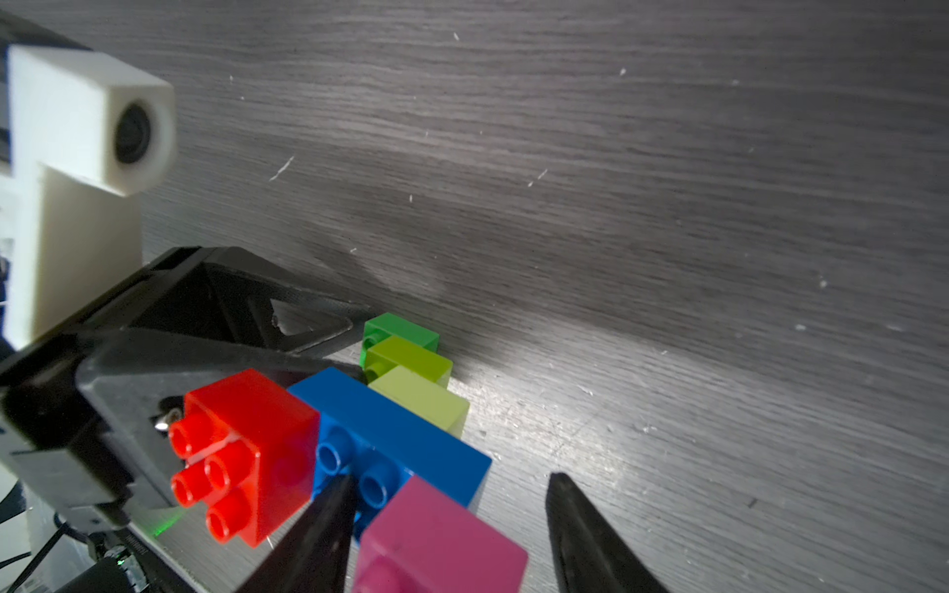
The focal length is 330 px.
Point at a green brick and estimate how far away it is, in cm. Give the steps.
Location: (393, 353)
Opposite edges: (366, 357), (451, 364)
Apparent size = sqrt((451 - 366)**2 + (364 - 357)**2) = 85 px
Real size ~ 3.6 cm
Depth = focal length * real size / apparent size = 330 * 3.6 / 85 = 14.0 cm
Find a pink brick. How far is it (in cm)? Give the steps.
Location: (430, 548)
Opposite edges: (363, 534), (502, 534)
Apparent size = 502 - 363 = 139 px
Real size ~ 3.0 cm
Depth = focal length * real size / apparent size = 330 * 3.0 / 139 = 7.1 cm
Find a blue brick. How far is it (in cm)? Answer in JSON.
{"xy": [383, 445], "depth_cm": 9.0}
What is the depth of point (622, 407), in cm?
13.7
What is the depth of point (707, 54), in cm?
10.7
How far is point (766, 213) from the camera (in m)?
0.108
